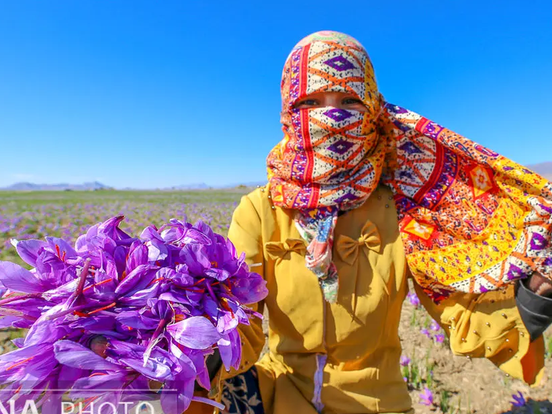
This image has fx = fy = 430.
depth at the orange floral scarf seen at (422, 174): 721 mm
